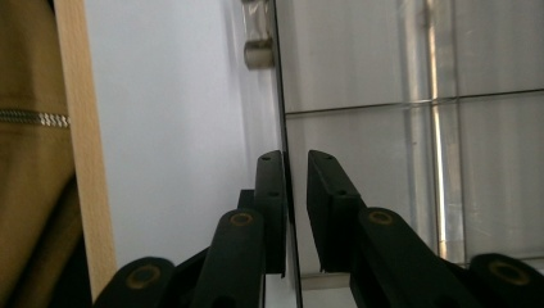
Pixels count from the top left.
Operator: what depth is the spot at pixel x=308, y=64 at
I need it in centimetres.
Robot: 12.1 cm
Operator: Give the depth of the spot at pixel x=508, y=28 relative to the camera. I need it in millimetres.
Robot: 122 mm
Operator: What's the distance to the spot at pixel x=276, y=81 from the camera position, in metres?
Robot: 0.121 m
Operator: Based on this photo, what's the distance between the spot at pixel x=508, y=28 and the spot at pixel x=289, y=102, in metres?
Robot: 0.102 m
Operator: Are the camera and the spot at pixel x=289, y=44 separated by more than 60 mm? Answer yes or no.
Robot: yes
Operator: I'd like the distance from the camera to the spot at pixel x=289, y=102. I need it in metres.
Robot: 0.122 m
